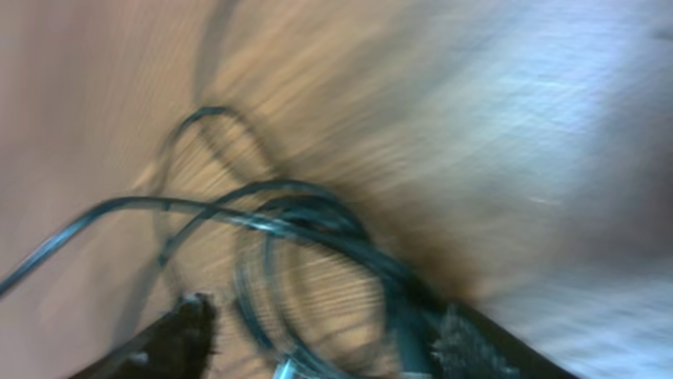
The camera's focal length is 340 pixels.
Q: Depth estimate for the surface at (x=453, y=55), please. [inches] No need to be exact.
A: 5 inches
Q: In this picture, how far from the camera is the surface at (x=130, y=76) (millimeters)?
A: 304 millimeters
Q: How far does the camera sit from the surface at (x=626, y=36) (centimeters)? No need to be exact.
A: 10 centimeters
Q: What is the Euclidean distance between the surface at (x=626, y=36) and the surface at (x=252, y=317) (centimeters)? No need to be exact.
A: 24 centimeters
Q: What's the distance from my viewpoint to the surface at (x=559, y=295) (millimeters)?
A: 118 millimeters
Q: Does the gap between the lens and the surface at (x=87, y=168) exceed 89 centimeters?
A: no
